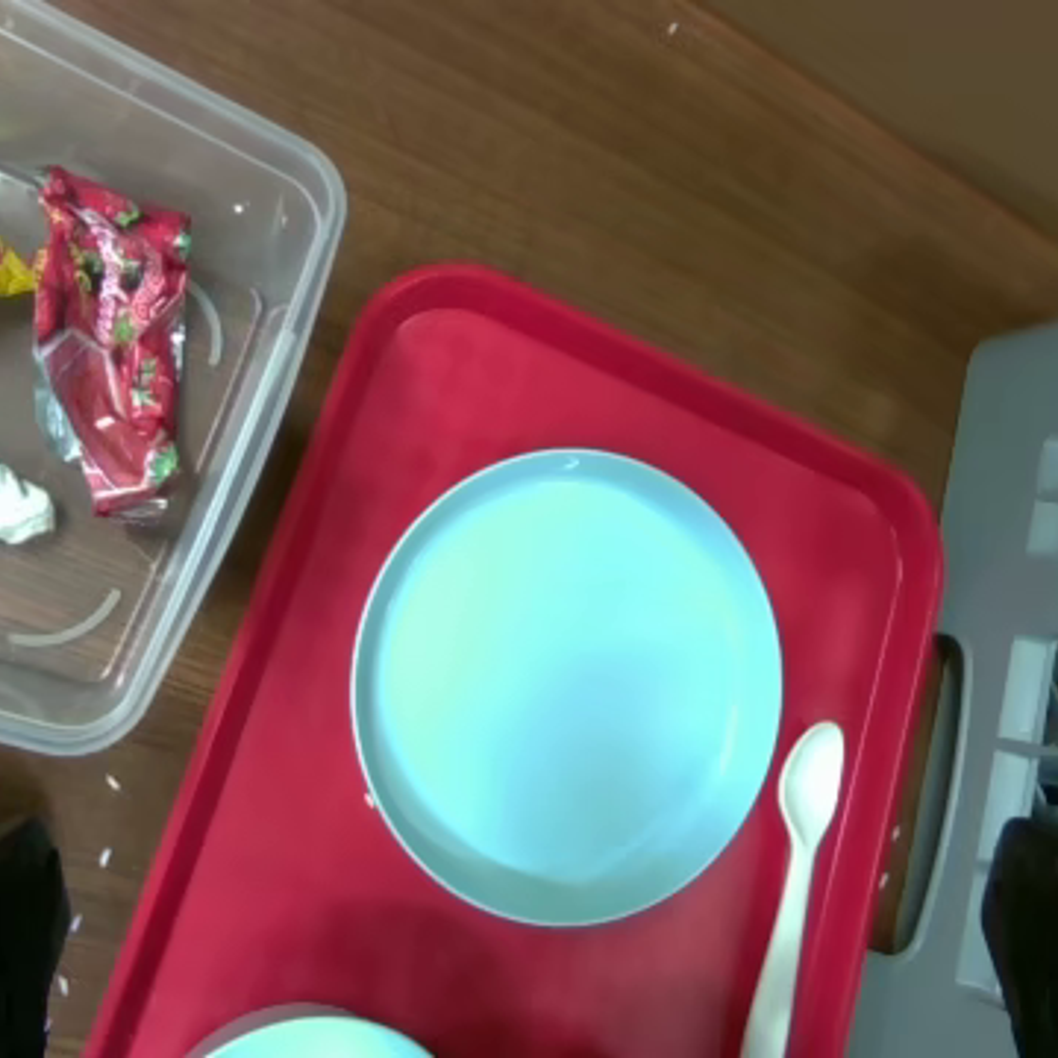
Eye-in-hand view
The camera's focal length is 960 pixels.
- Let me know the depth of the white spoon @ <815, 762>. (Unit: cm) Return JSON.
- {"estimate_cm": 42.2}
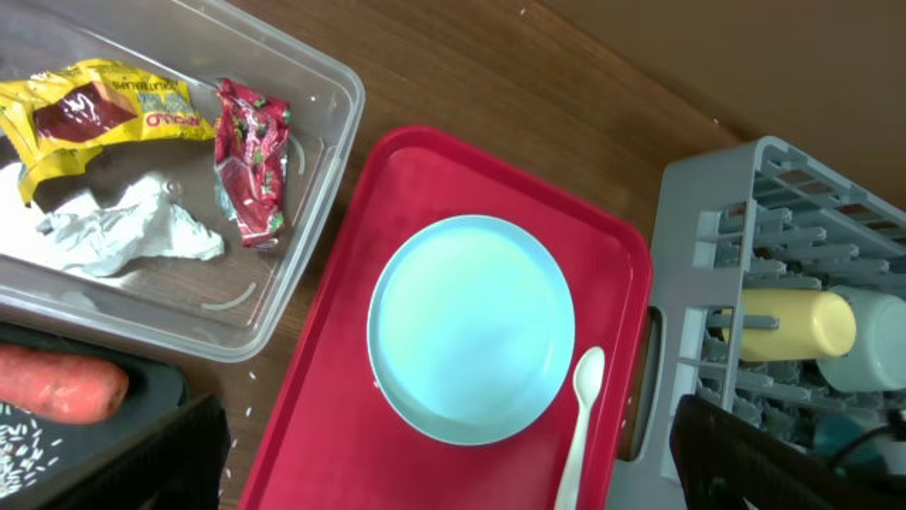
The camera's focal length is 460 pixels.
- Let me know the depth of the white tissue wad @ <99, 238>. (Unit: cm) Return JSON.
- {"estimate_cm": 29.3}
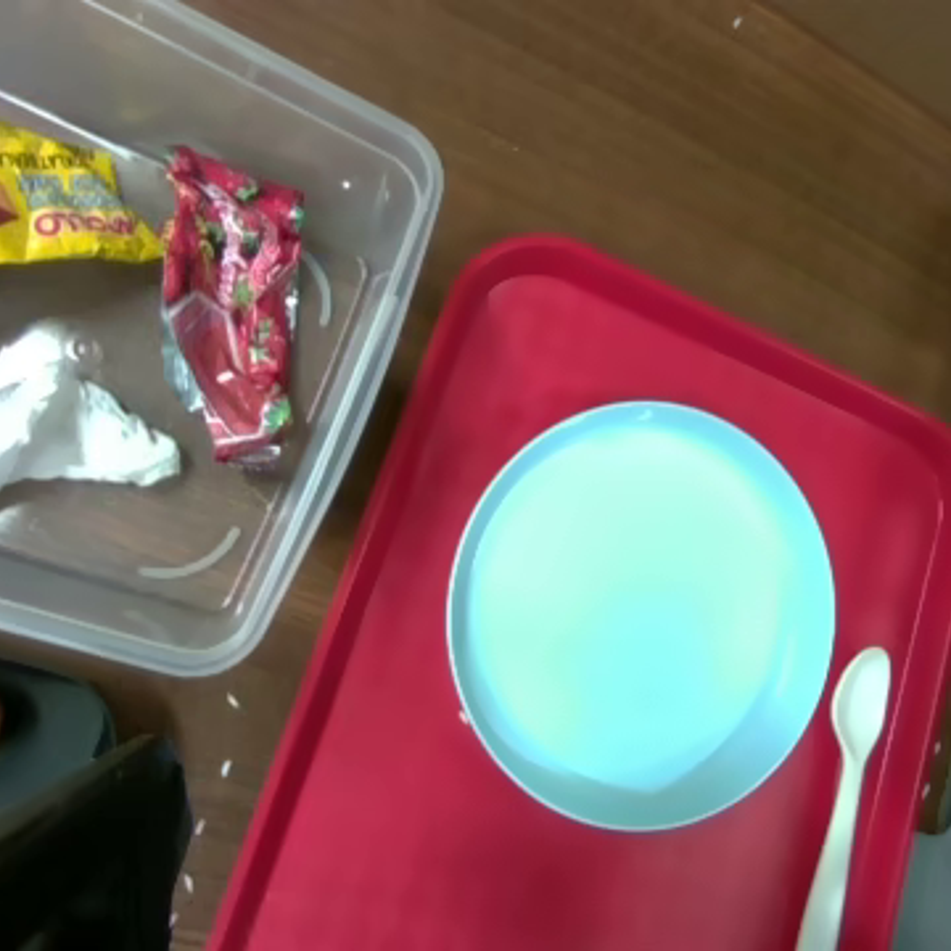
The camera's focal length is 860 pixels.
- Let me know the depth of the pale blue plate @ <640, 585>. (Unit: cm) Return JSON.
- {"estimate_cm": 39.3}
